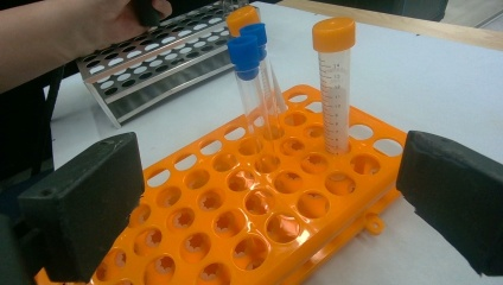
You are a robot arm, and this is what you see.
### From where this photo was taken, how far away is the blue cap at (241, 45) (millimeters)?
I'd say 129 mm.

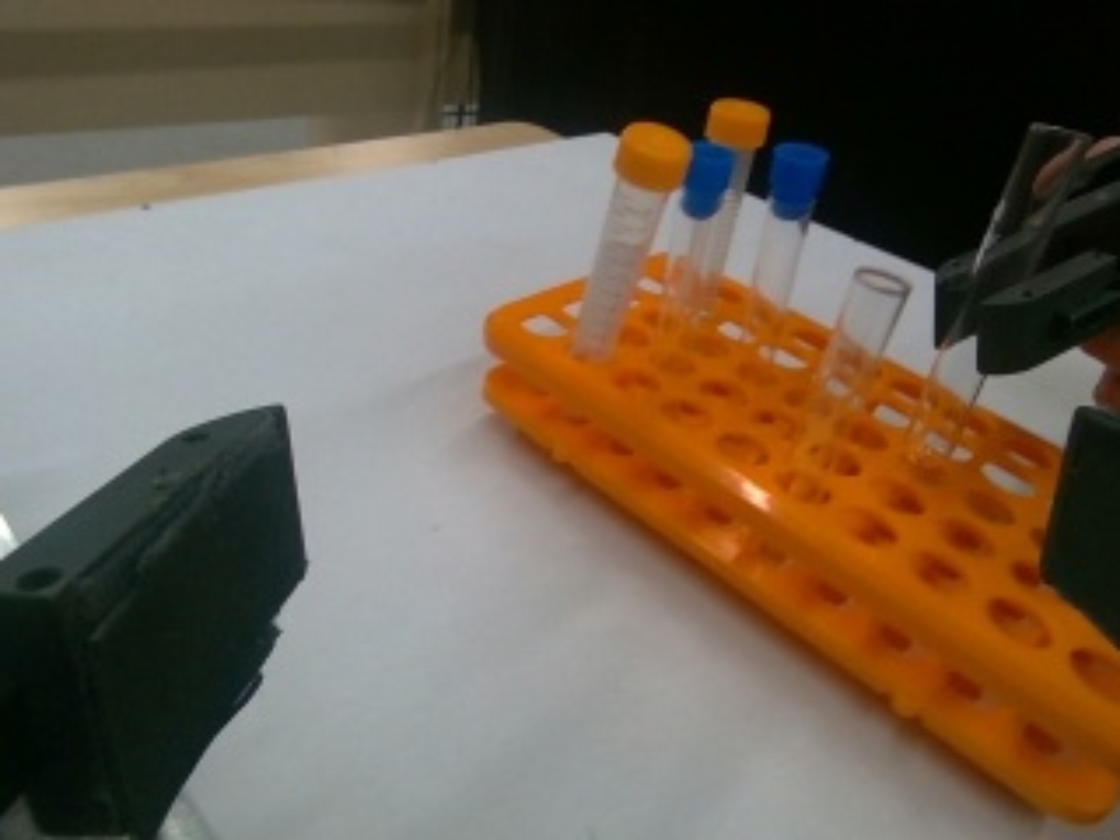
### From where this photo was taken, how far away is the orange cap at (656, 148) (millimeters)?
I'd say 210 mm.

